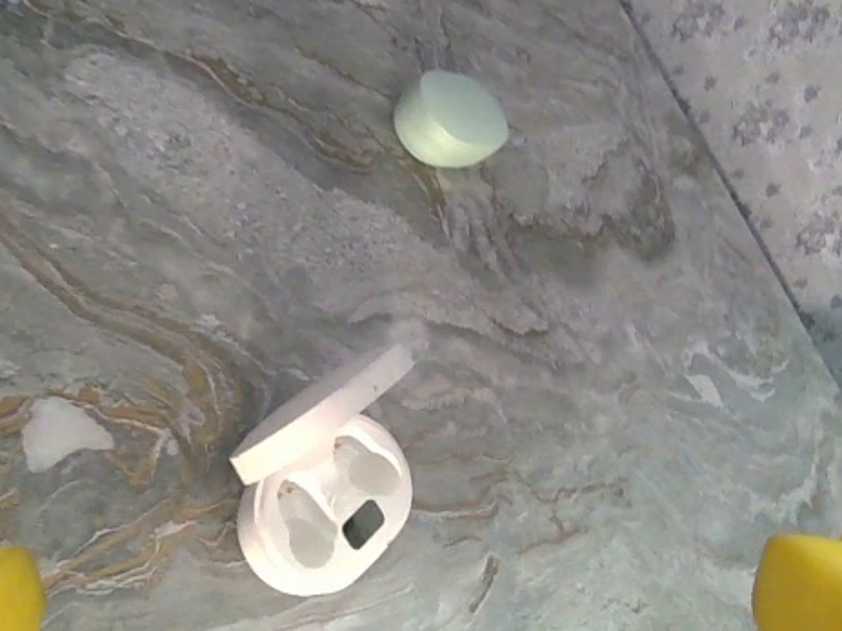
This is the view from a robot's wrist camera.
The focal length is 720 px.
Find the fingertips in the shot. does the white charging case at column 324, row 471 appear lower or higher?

higher

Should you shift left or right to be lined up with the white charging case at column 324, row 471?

left

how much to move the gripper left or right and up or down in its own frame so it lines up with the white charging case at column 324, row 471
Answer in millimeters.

19 millimeters left, then 56 millimeters down

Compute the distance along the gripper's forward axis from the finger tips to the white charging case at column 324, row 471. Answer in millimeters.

about 94 millimeters

